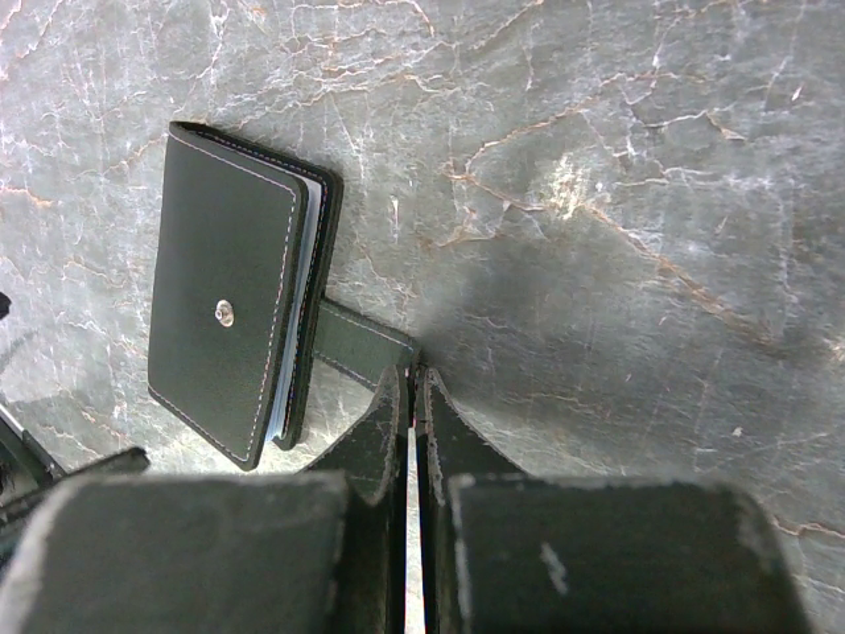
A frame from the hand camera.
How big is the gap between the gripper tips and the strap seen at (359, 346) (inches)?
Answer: 1.0 inches
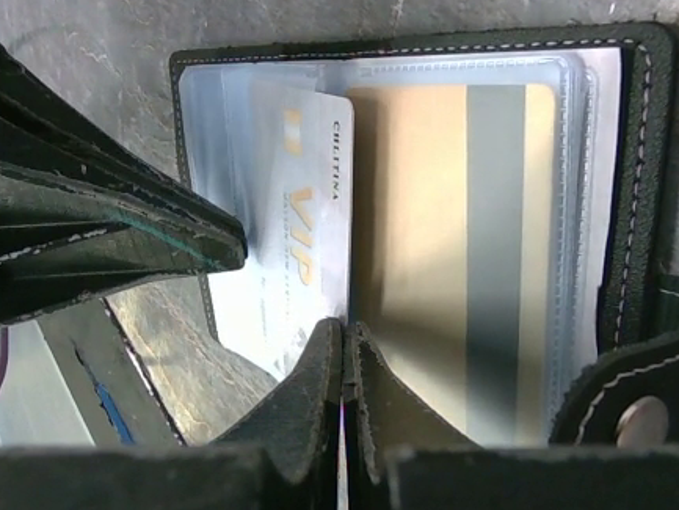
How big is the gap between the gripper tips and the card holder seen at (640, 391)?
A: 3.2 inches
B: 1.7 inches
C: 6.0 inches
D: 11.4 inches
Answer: A
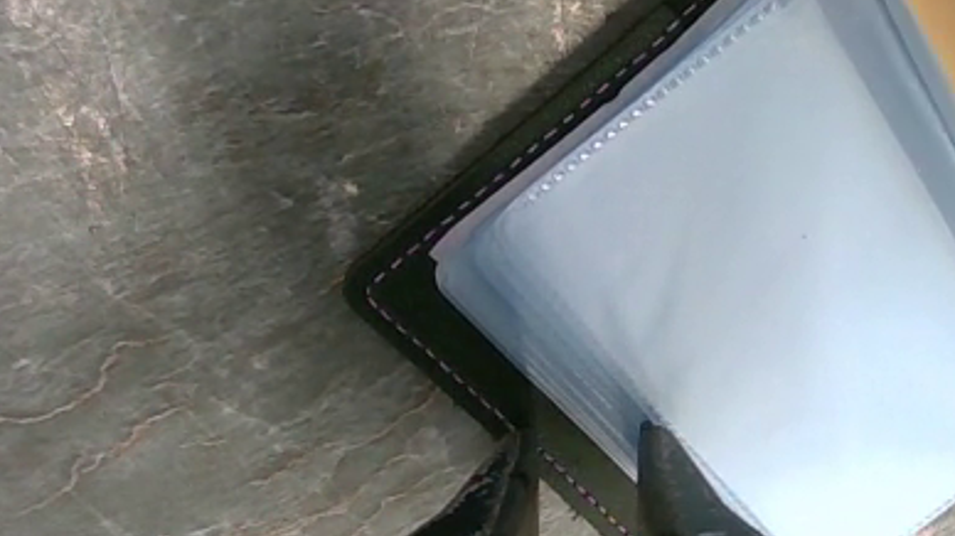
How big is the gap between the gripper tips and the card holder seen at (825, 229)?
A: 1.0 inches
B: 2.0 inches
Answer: B
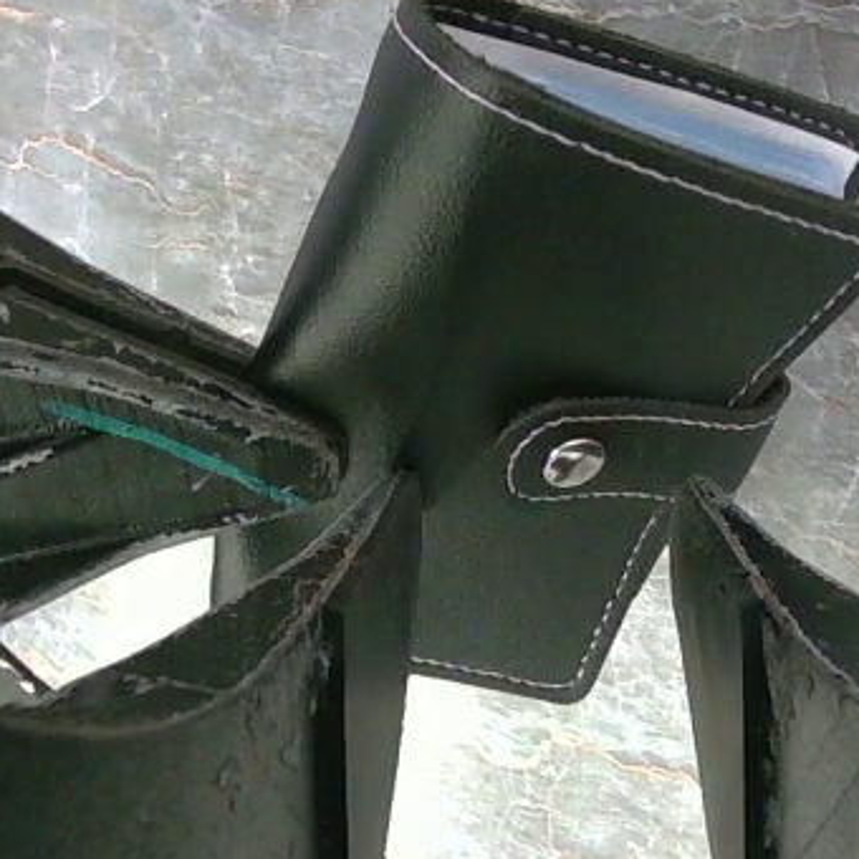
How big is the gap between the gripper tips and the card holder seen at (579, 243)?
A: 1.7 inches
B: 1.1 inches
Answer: A
